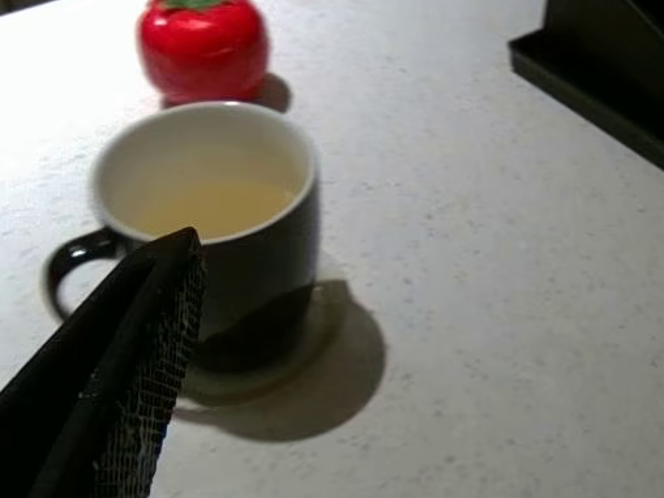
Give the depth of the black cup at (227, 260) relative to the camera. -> 0.347 metres
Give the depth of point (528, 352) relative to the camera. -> 0.406 metres
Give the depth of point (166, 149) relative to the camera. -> 0.400 metres
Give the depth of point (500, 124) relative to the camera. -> 0.543 metres
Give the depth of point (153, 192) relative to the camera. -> 0.395 metres
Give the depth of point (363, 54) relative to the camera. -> 0.608 metres
